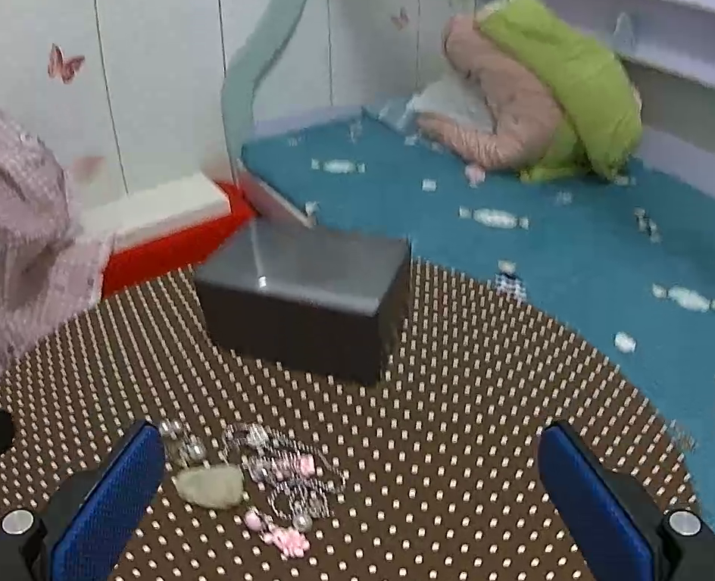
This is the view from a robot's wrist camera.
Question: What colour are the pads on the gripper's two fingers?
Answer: Blue

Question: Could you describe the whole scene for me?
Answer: A gripper with two padded fingers reaches over a round table with a brown, pale-dotted cover, where a dark box sits near some jewelry and a beige stone-like lump. Behind it is a teal bed-like surface with candy-shaped prints, with pink and green bedding or cushions piled at the far end. The pale panelled wall has butterfly decorations, and something red with a white top stands beside it.

Question: How far away from the viewer does the spot at (305, 301) sit (inches)? Tell me briefly.
Answer: Roughly 11.9 inches.

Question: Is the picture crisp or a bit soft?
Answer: A bit soft and blurry

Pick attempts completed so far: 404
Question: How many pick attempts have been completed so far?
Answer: So far, 404 pick attempts have been completed.

